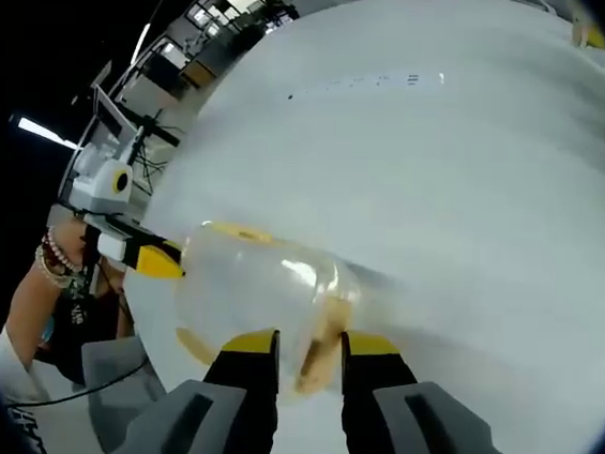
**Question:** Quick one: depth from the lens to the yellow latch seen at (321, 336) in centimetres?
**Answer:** approximately 11.4 centimeters

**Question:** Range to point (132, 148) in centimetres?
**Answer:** approximately 53.0 centimeters

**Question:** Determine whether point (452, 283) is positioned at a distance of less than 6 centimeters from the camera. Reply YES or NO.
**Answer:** NO

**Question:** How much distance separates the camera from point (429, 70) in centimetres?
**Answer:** approximately 21.9 centimeters

